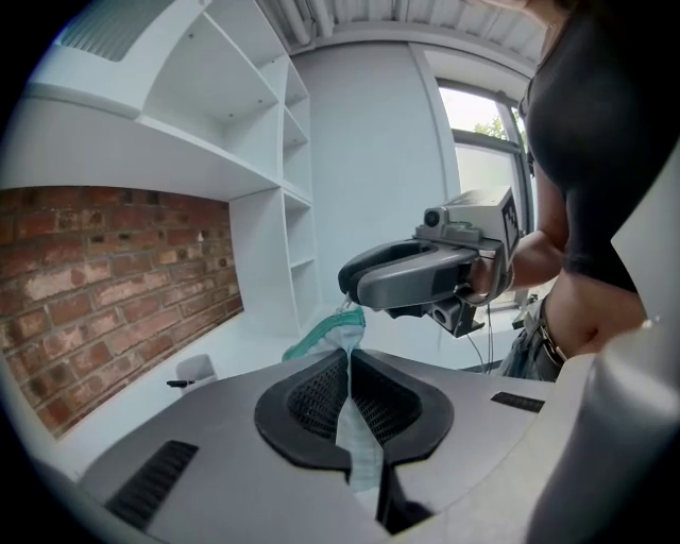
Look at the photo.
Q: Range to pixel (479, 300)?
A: Pixel (479, 300) sits about 12.1 cm away.
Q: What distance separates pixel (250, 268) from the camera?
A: Somewhere near 52.0 cm.
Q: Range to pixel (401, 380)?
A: The camera is 6.2 cm from pixel (401, 380).
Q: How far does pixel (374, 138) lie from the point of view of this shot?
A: Close to 74.0 cm.
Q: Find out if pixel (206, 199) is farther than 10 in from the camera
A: Yes
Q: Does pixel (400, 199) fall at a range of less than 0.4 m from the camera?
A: No
